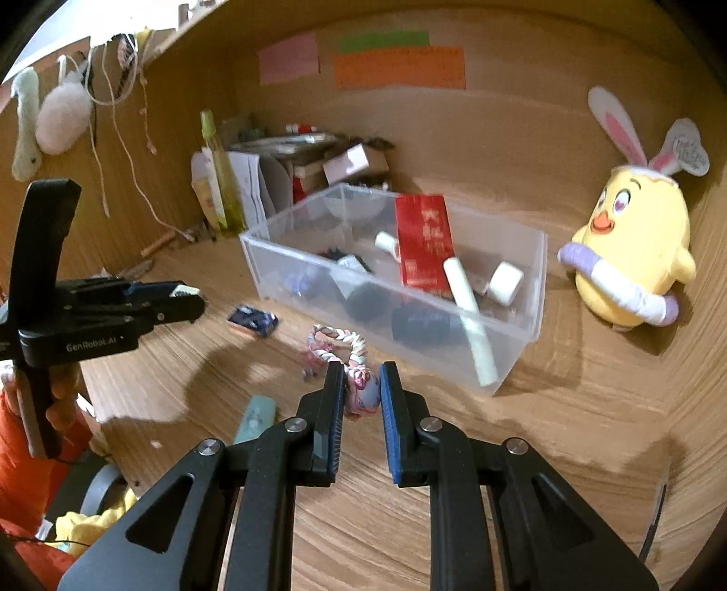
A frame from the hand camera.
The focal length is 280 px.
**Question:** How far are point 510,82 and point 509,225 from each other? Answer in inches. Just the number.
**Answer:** 8.1

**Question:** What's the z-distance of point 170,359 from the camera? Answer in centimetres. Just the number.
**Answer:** 23.3

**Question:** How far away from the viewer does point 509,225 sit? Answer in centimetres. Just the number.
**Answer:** 25.2

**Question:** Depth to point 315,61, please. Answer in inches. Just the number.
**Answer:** 13.4

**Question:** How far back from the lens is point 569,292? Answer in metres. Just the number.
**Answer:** 0.273

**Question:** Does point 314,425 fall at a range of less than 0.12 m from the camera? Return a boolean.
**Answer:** true

